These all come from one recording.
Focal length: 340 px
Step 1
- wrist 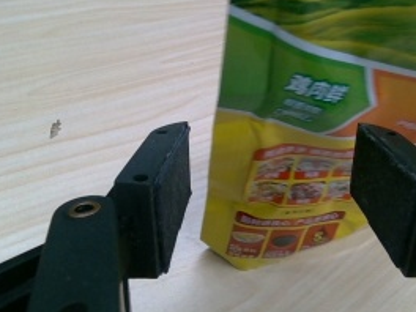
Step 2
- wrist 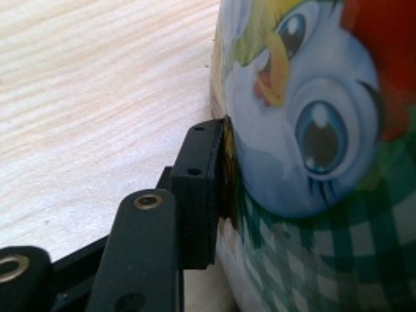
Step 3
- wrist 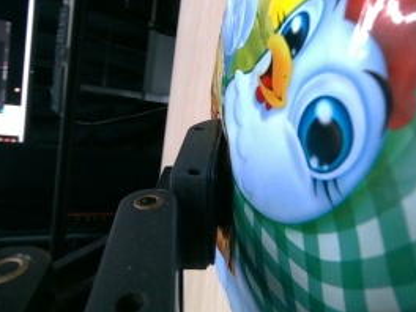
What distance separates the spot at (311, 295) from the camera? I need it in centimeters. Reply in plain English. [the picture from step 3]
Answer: Estimated at 6.6 cm.
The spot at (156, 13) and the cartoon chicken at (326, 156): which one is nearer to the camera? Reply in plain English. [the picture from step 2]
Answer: The cartoon chicken at (326, 156) is nearer.
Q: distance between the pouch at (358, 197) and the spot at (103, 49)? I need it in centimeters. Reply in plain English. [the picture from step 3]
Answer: I get 189.9 cm.
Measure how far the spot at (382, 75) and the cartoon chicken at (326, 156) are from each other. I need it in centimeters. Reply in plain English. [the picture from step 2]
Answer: About 1.7 cm.
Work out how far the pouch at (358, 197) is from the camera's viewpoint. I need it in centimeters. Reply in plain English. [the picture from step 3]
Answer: Depth: 5.4 cm.
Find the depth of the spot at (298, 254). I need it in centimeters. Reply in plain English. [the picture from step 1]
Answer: I'd say 19.1 cm.
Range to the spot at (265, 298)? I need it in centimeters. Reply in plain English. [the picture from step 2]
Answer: Depth: 8.0 cm.
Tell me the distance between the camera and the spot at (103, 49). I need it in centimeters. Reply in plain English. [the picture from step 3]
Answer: Roughly 178.9 cm.
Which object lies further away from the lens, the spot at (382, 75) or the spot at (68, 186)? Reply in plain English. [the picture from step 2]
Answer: I'd go with the spot at (68, 186).
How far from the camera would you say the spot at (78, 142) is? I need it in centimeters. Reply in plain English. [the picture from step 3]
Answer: Roughly 180.2 cm.
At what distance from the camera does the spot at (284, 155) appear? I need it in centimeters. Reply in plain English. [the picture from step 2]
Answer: Looks like 6.7 cm.
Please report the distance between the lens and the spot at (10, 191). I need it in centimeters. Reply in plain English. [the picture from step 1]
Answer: Looks like 20.6 cm.
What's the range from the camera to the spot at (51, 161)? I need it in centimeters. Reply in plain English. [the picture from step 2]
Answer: Somewhere near 12.8 cm.
